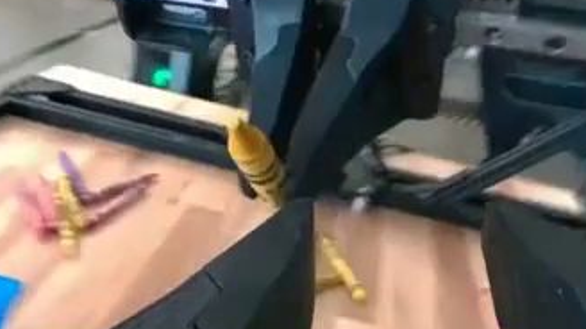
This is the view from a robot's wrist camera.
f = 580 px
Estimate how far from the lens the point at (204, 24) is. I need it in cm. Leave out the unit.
22.8
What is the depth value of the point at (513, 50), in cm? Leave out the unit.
19.4
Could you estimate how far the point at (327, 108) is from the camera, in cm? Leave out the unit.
15.4
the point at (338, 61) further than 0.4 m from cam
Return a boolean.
false
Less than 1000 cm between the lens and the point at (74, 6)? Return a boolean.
true
